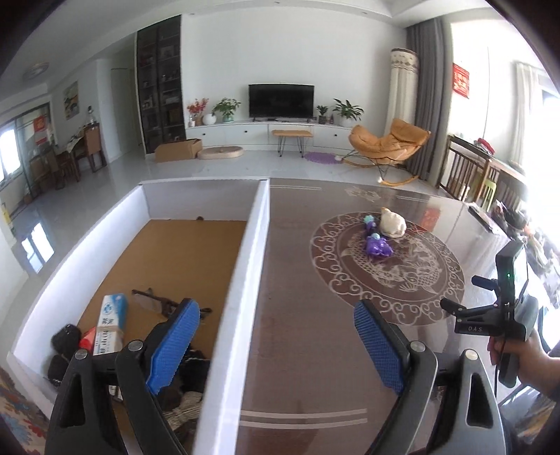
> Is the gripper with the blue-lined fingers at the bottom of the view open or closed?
It is open.
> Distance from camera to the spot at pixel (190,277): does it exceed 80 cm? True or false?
false
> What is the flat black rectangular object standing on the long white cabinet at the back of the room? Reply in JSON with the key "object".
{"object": "television"}
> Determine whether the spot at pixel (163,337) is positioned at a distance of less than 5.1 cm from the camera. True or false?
false
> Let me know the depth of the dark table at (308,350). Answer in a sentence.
The camera is 25 cm from the dark table at (308,350).
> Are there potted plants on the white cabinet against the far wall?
Yes, there are potted plants on the white cabinet.
